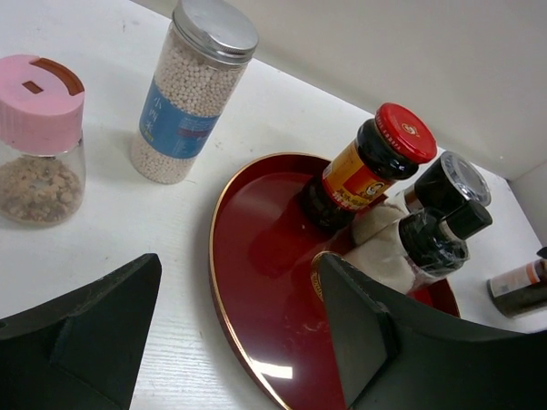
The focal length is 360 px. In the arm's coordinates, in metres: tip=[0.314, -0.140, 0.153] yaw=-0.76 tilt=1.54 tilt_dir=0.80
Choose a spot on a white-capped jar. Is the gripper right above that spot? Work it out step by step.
White-capped jar: pixel (211, 43)
Going straight down, the gripper lands at: (149, 352)
Error right in the picture ~ -0.028 m, after correcting for the viewing angle (in raw pixels, the point is right of the landing spot)
Error up in the picture ~ 0.146 m
Picture right, in the arm's axes = (cos(yaw), sin(yaw)) = (cos(-0.76), sin(-0.76)) = (0.725, -0.689)
Picture up, in the arm's axes = (-sin(yaw), cos(yaw)) = (0.689, 0.725)
Move = error right * picture right + error up * picture up = -0.028 * (0.725, -0.689) + 0.146 * (0.689, 0.725) = (0.080, 0.125) m
Goal = tip + move = (0.314, -0.140) + (0.080, 0.125) = (0.394, -0.015) m
Length of the move = sqrt(0.080**2 + 0.125**2) = 0.148 m
Lined up (within 0.02 m)? 0.148 >= 0.02, so no
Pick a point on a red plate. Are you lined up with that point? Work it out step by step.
Red plate: pixel (265, 244)
Going straight down, the gripper lands at: (149, 352)
Error right in the picture ~ 0.093 m
Error up in the picture ~ 0.116 m
Picture right, in the arm's axes = (cos(yaw), sin(yaw)) = (cos(-0.76), sin(-0.76)) = (0.725, -0.689)
Picture up, in the arm's axes = (-sin(yaw), cos(yaw)) = (0.689, 0.725)
Move = error right * picture right + error up * picture up = 0.093 * (0.725, -0.689) + 0.116 * (0.689, 0.725) = (0.147, 0.020) m
Goal = tip + move = (0.314, -0.140) + (0.147, 0.020) = (0.461, -0.120) m
Length of the move = sqrt(0.147**2 + 0.020**2) = 0.148 m
Lined up (within 0.02 m)? 0.148 >= 0.02, so no
